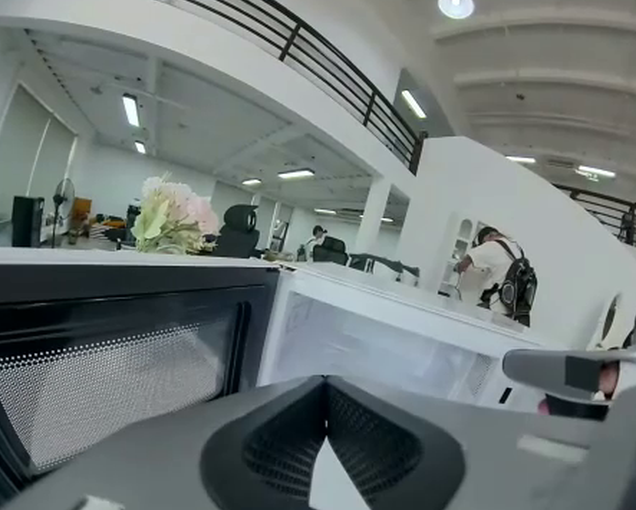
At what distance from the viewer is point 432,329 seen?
0.710ft

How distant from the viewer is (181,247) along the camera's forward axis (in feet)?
1.139

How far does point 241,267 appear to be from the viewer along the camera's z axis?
0.672 feet

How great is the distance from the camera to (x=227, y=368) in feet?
0.804

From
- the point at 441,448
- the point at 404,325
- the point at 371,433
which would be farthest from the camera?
the point at 404,325

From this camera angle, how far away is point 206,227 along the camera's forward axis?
380mm

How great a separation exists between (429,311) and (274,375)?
0.243 metres

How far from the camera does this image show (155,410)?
15.6 centimetres

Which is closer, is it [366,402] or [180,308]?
[366,402]

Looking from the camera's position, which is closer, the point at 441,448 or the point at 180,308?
the point at 441,448

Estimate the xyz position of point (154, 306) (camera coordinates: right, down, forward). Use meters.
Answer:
(-0.126, 0.037, 0.143)

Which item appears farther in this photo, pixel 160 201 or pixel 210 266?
pixel 160 201

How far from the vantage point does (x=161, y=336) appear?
156mm

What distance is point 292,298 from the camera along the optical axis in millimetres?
279

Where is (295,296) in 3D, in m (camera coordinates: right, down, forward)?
(-0.030, 0.054, 0.280)

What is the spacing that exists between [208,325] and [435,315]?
9.59 inches

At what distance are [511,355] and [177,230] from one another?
518mm

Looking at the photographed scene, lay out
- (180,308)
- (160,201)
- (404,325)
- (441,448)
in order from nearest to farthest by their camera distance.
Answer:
(441,448)
(180,308)
(404,325)
(160,201)

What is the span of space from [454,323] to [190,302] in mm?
268

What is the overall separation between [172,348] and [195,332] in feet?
0.088

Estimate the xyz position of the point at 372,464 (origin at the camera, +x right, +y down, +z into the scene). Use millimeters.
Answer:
(21, 81, 61)

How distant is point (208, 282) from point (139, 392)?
0.405 ft

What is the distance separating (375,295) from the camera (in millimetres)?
239
